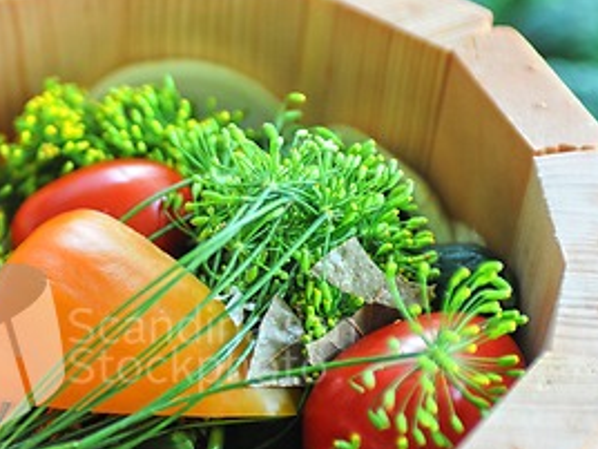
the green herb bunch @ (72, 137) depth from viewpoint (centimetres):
64.7
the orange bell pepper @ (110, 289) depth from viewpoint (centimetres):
58.7
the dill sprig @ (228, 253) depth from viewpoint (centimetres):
60.7
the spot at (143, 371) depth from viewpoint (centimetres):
57.8
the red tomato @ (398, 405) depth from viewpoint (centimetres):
56.4
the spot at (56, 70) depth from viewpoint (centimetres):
68.7
